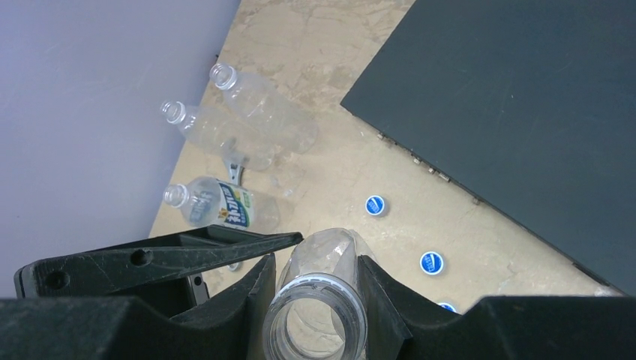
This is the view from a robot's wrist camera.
Operator: Turn the photo upside down with a half-turn. Is the bottle seen at (x=265, y=110) then to the left or right of the blue cap seen at (x=431, y=262)?
Robot: Right.
Operator: Which way would you flick the bottle seen at (x=265, y=110), right or left from the camera's view, to widen its gap to the blue cap seen at (x=431, y=262)?
Robot: Left.
